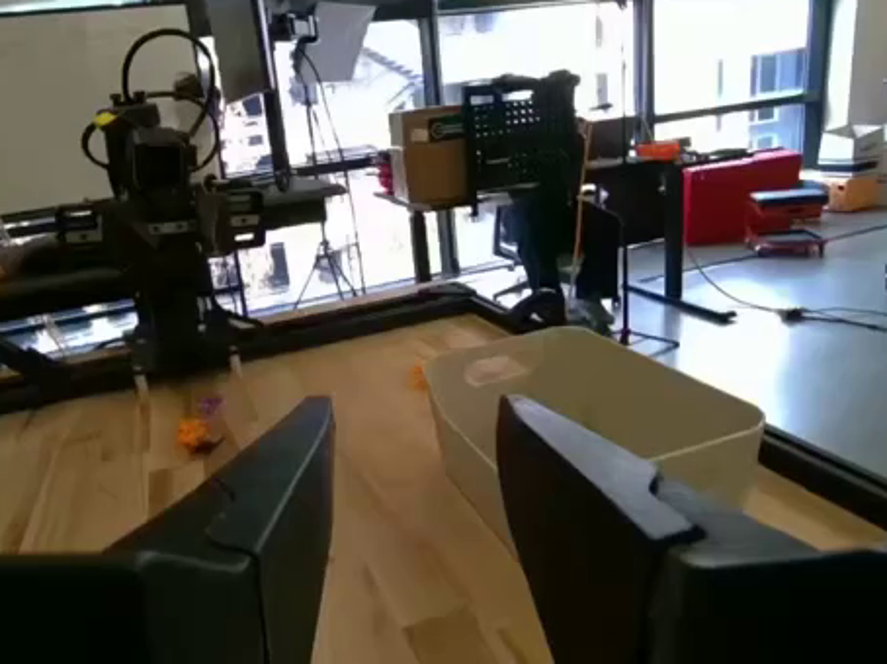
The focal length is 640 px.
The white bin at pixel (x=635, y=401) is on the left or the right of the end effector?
Right
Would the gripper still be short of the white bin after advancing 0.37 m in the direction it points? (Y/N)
N
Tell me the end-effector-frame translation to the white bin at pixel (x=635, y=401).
Right 0.177 m, down 0.154 m and forward 0.293 m
